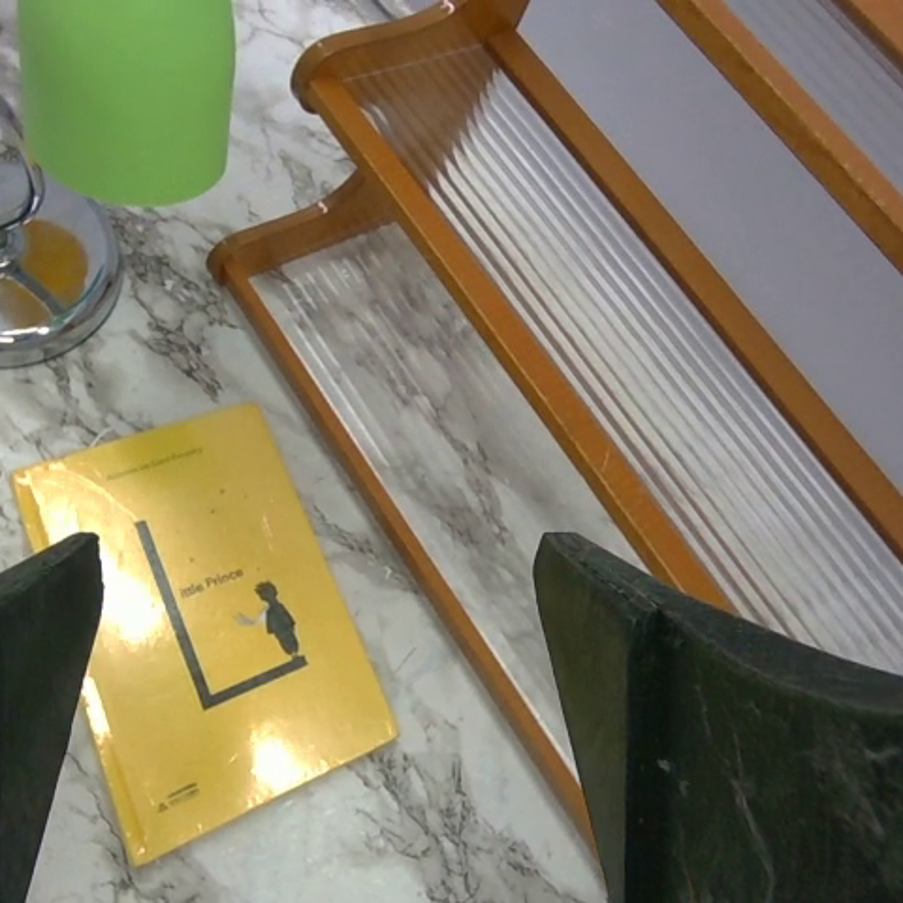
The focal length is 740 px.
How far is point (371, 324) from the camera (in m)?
0.520
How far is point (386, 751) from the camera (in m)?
0.412
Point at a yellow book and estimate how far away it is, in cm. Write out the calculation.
Pixel: (230, 687)
Edges: (149, 431), (266, 800)
Apparent size = √((266 − 149)² + (800 − 431)²) = 387 px
Physical size ≈ 21.3 cm
Distance = focal length × physical size ÷ apparent size = 740 × 21.3 ÷ 387 = 40.7 cm
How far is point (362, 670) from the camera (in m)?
0.412
